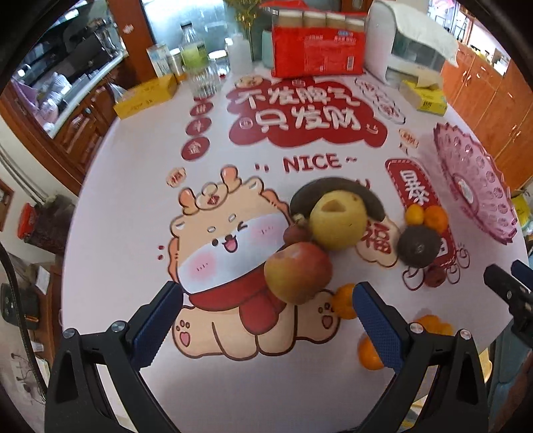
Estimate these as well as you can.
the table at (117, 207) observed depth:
29.9 centimetres
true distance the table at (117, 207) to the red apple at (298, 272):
32.9 centimetres
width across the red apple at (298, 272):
6.6 centimetres
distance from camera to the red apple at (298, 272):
18.2 centimetres
